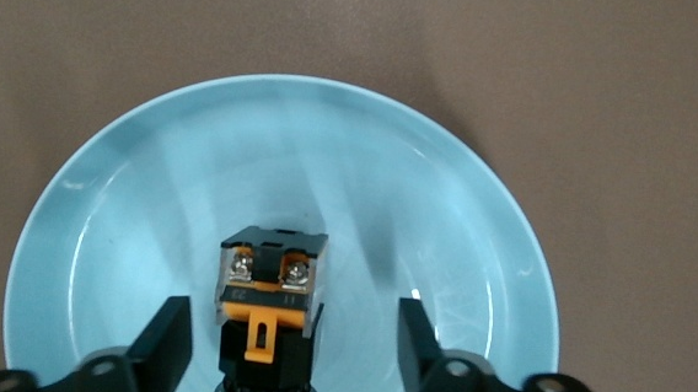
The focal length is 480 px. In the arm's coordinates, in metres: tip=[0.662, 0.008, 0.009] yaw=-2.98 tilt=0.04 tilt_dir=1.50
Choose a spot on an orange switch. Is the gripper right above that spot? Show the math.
Orange switch: at (272, 310)
Going straight down, the gripper lands at: (293, 334)
Gap right in the image ≈ -0.004 m
Gap up in the image ≈ 0.019 m
Image right, in the arm's axes = (cos(yaw), sin(yaw)) = (cos(-2.98), sin(-2.98)) = (-0.987, -0.161)
Image up, in the arm's axes = (-sin(yaw), cos(yaw)) = (0.161, -0.987)
Move = gap right × image right + gap up × image up = -0.004 × (-0.987, -0.161) + 0.019 × (0.161, -0.987) = (0.007, -0.018) m
Goal = tip + move = (0.662, 0.008) + (0.007, -0.018) = (0.669, -0.010) m
Distance to move = √(0.007² + (-0.018)²) = 0.019 m
Lined up (within 0.02 m)? 0.019 < 0.02, so yes
